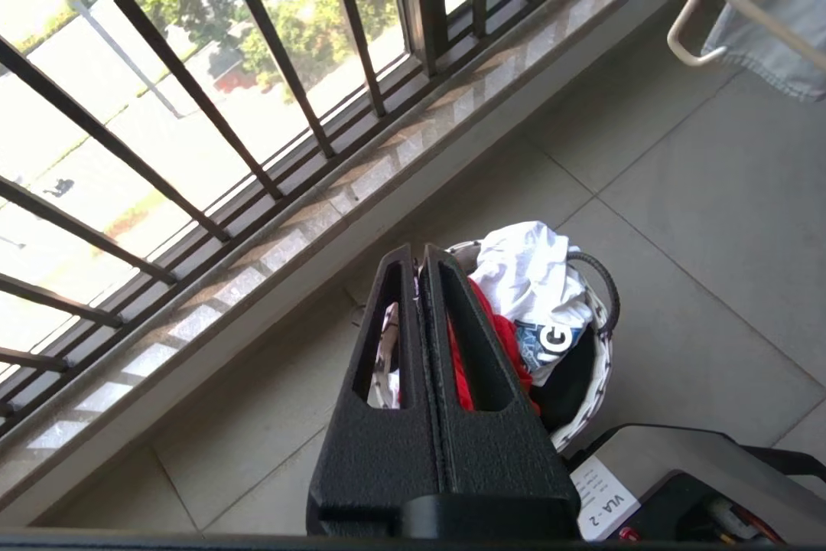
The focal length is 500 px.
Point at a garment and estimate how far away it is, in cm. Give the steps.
Pixel: (531, 285)
Edges: (501, 228), (572, 346)
Span in pixels = sqrt((572 - 501)^2 + (346 - 228)^2) = 138 px
Actual span ≈ 22.6 cm
Distance = focal length * actual span / span in pixels = 500 * 22.6 / 138 = 81.9 cm
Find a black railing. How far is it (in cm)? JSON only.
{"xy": [446, 39], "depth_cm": 99.4}
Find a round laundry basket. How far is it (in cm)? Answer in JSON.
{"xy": [589, 406], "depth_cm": 74.5}
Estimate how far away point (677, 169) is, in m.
1.182
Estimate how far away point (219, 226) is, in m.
0.970
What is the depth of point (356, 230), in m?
1.099
